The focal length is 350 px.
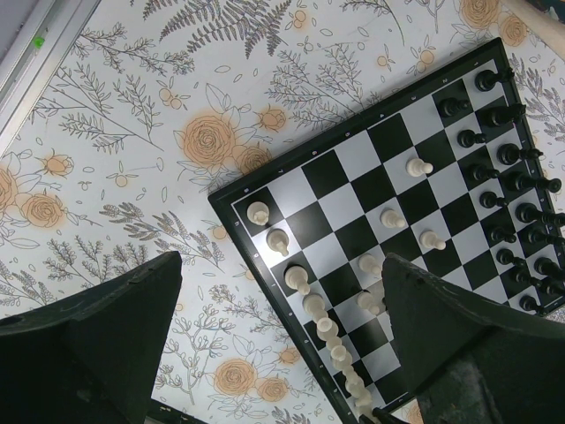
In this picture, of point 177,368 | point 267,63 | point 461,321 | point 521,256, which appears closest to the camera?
point 461,321

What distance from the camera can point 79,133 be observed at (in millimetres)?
263

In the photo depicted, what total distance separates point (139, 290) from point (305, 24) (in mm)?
254

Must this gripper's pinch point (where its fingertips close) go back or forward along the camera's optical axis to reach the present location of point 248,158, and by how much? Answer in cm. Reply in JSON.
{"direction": "forward", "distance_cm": 13.9}

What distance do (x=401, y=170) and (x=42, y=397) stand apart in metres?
0.28

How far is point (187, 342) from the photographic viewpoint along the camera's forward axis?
12.23 inches

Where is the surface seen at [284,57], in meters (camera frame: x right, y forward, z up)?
(0.001, 0.278, 0.128)

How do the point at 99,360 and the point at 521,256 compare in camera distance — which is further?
the point at 521,256

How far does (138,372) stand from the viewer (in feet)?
0.35

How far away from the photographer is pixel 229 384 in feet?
1.07

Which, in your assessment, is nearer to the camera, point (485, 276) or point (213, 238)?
point (213, 238)

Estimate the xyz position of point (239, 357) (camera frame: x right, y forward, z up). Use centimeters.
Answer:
(-4.2, 32.3, -13.4)

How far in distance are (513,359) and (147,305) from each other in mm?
100

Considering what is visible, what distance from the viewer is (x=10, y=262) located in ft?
0.89

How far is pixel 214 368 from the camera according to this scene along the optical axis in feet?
1.05

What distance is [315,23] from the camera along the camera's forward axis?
278mm

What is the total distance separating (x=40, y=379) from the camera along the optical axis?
6.4 cm

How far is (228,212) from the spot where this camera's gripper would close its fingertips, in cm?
13.8

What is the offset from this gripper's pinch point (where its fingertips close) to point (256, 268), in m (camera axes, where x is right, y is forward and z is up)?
(-0.021, 0.142, -0.025)

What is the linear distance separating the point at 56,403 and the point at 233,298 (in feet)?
0.80

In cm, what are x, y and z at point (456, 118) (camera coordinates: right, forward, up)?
(15.0, 29.7, 8.4)

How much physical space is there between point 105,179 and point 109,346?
21.8cm

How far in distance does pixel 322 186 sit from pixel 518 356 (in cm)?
23.1

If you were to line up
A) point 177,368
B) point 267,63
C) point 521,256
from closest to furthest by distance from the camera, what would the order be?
point 267,63 → point 177,368 → point 521,256

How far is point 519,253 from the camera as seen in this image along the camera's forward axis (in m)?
0.34

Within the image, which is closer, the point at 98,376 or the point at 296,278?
the point at 98,376

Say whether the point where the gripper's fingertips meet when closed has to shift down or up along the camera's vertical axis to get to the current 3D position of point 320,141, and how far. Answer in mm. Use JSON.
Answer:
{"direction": "up", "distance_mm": 79}
